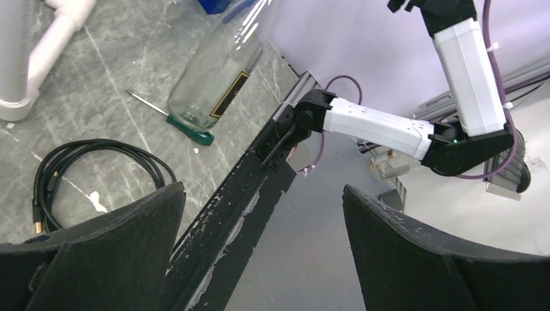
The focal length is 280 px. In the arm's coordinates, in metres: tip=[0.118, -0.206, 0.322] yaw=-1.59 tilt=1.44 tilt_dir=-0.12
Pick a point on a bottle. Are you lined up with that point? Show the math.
Bottle: at (222, 64)
Where the gripper would land if lowered vertically: (111, 260)
Error right in the picture ≈ 0.029 m
Error up in the picture ≈ 0.229 m
Picture right, in the arm's axes = (cos(yaw), sin(yaw)) = (cos(-1.59), sin(-1.59)) = (-0.019, -1.000)
Picture up, in the arm's axes = (-sin(yaw), cos(yaw)) = (1.000, -0.019)
Move = error right · picture right + error up · picture up = 0.029 · (-0.019, -1.000) + 0.229 · (1.000, -0.019) = (0.228, -0.033) m
Goal = tip + move = (0.118, -0.206) + (0.228, -0.033) = (0.346, -0.239) m
Distance to move = √(0.228² + (-0.033)²) = 0.230 m
Lined up (within 0.02 m)? 0.230 ≥ 0.02, so no
